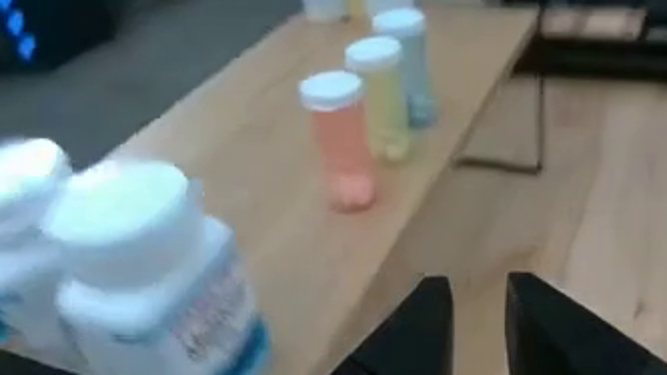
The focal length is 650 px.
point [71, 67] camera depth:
3.03 m
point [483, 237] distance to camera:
0.50 m
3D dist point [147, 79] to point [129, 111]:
0.28 m
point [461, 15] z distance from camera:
0.49 m
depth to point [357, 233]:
0.30 m
